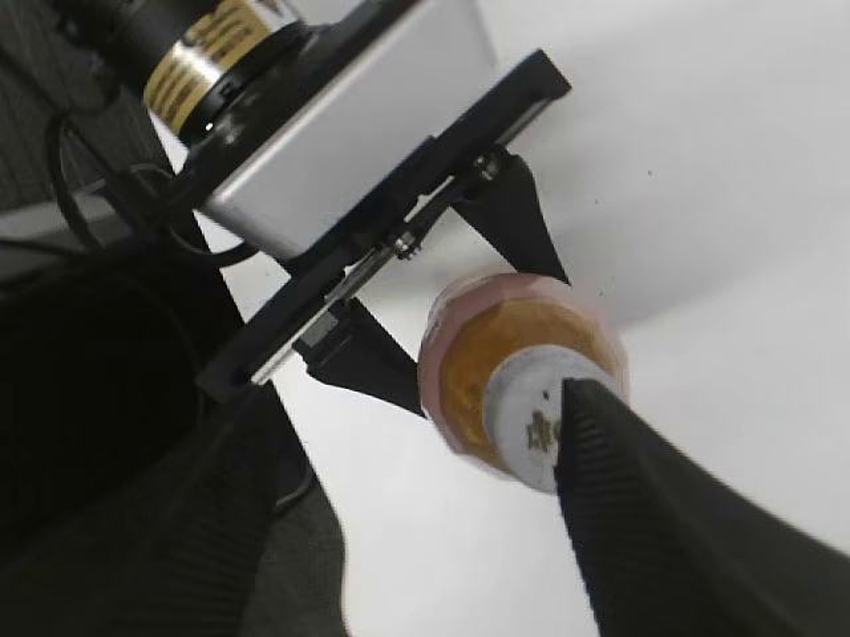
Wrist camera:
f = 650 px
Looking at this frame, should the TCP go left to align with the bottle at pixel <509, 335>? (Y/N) N
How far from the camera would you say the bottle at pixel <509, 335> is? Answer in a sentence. I'd estimate 17.1 cm.
